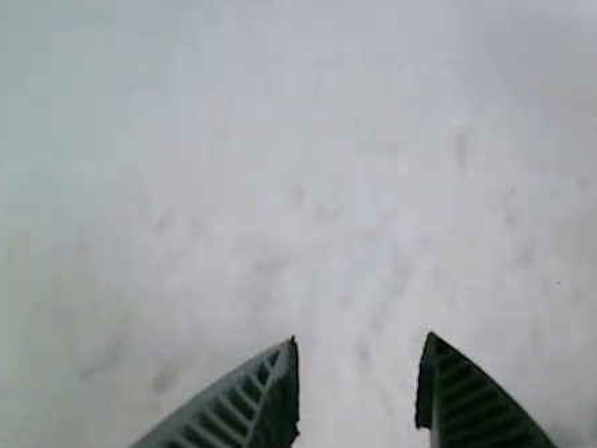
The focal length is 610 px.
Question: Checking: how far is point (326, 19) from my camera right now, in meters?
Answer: 0.242m

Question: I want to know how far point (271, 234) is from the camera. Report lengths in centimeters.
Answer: 20.8cm

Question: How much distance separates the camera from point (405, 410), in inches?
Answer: 7.0in

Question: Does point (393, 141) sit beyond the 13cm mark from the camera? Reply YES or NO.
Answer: YES

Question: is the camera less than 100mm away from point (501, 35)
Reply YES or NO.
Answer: NO

